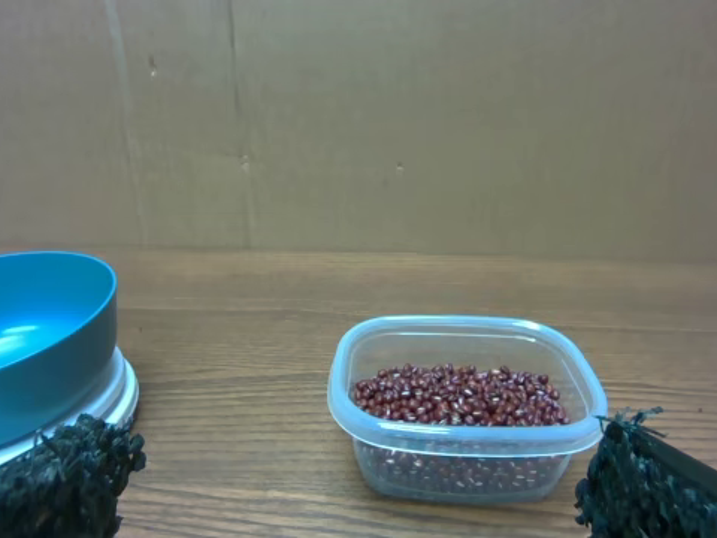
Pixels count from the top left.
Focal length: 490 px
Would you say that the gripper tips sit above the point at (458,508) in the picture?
yes
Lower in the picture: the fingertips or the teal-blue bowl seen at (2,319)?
the fingertips
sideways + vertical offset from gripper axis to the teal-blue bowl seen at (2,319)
left by 0.282 metres, then down by 0.120 metres
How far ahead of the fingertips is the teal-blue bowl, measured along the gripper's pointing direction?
0.247 metres
